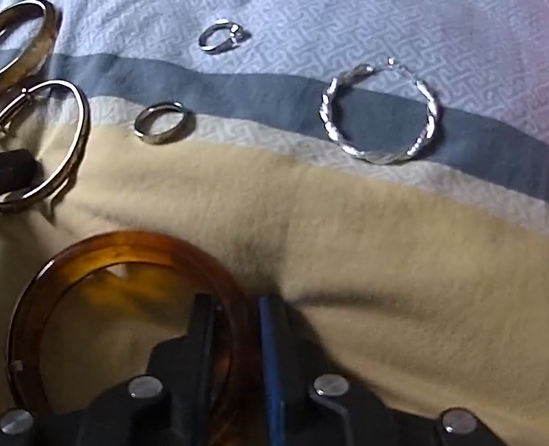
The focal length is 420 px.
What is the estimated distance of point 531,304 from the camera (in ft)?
0.324

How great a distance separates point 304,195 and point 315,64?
5.9cm

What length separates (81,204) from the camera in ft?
0.438

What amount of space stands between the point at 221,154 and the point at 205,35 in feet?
0.229

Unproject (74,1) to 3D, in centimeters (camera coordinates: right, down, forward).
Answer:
(-11.5, -12.9, 20.1)

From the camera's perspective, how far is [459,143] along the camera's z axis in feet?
0.419

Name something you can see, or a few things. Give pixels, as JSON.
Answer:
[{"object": "amber bangle", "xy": [120, 256]}, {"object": "twisted hoop", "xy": [380, 116]}]

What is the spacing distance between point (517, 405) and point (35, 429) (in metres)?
0.108

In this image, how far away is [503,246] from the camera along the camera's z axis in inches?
4.25

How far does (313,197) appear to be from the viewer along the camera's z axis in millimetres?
122

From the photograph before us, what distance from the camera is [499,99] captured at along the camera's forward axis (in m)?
0.135

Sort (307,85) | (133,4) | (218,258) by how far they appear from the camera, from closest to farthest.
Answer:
(218,258), (307,85), (133,4)

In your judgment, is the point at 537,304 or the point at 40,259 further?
the point at 40,259

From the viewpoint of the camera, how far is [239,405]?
0.313ft

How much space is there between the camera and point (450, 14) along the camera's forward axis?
6.27 inches

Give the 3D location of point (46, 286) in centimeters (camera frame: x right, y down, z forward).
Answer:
(-7.2, 2.1, 12.0)

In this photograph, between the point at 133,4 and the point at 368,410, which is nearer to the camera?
the point at 368,410

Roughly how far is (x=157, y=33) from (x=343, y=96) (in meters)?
0.095
